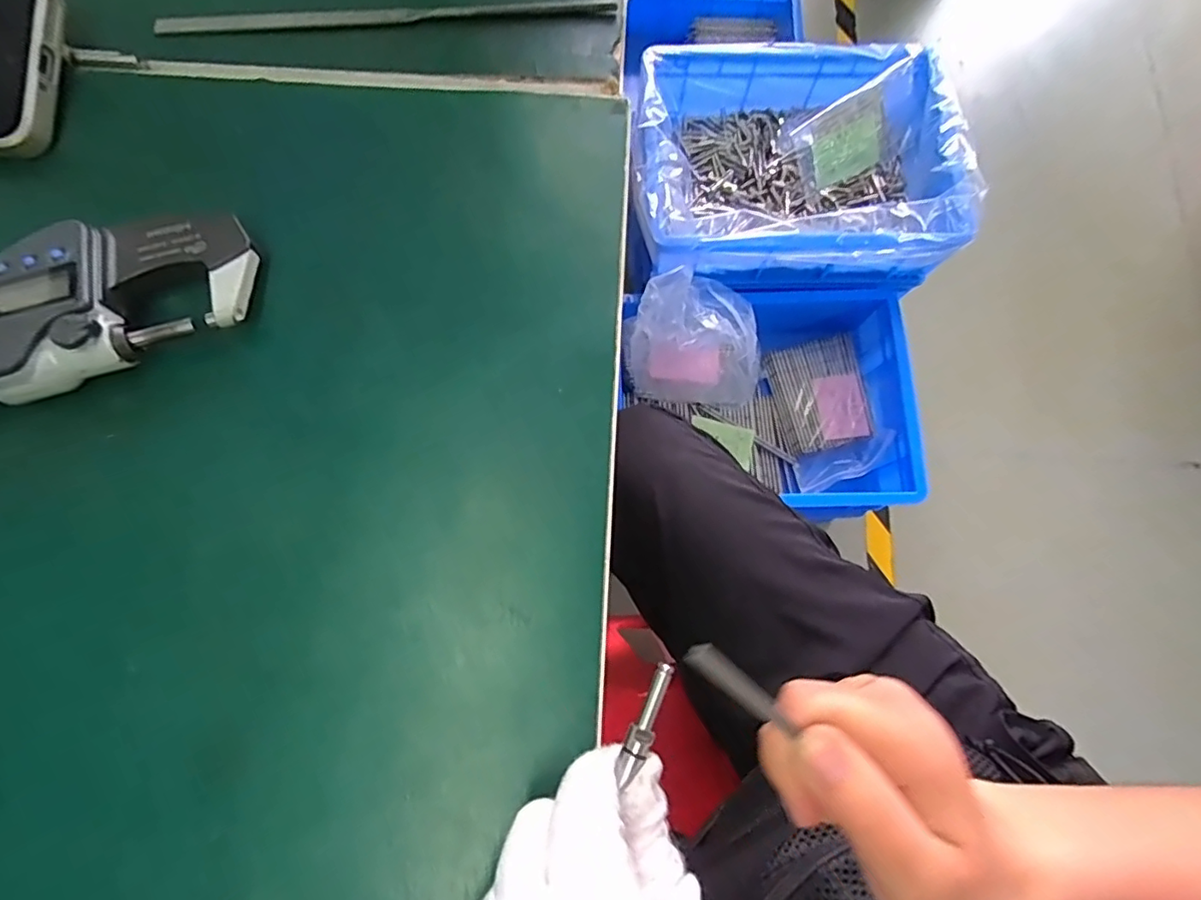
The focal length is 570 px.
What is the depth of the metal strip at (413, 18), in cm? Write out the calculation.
Edge pixels: (153, 27), (618, 7)
Actual size: about 20.1 cm
Size in the image = sqrt((618 - 153)^2 + (27 - 7)^2) = 465 px
Depth = focal length * actual size / size in the image = 570 * 20.1 / 465 = 24.6 cm
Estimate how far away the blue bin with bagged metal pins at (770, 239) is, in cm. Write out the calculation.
Edge pixels: (631, 176), (982, 176)
Actual size: about 46.1 cm
Size in the image = 982 - 631 = 351 px
Depth = focal length * actual size / size in the image = 570 * 46.1 / 351 = 74.9 cm
